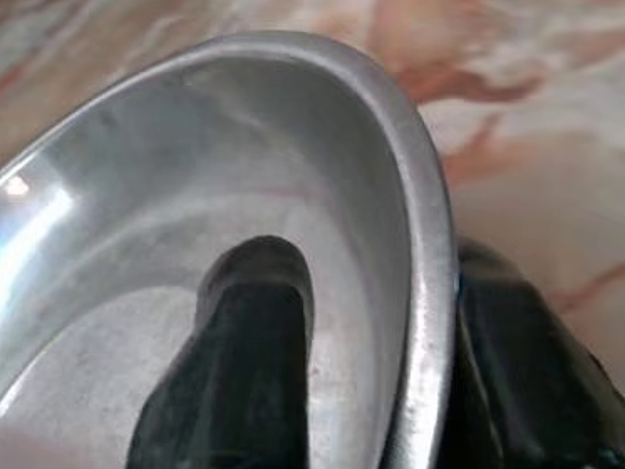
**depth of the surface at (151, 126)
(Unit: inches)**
7.1 inches

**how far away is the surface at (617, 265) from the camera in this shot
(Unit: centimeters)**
13.1 centimeters

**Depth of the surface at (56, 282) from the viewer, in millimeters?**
196 millimeters

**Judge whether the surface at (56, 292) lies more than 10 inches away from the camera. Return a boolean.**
False

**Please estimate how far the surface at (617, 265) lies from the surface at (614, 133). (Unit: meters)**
0.041 meters

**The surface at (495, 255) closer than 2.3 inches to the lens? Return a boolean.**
False

